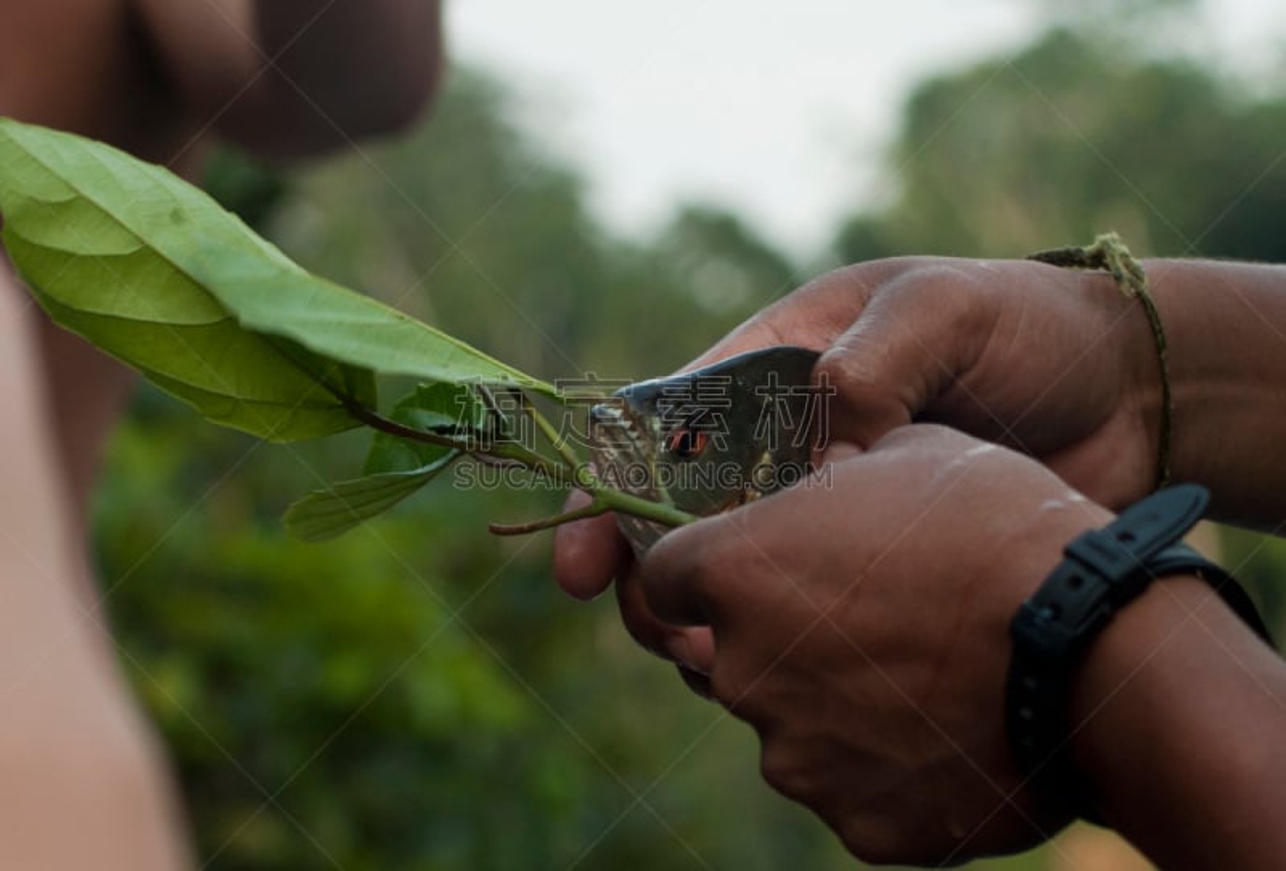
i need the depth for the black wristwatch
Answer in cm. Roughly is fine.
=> About 44 centimeters
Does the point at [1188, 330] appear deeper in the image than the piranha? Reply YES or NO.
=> YES
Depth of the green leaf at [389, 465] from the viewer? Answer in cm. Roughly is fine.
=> About 51 centimeters
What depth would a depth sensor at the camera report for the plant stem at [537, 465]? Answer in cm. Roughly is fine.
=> About 49 centimeters
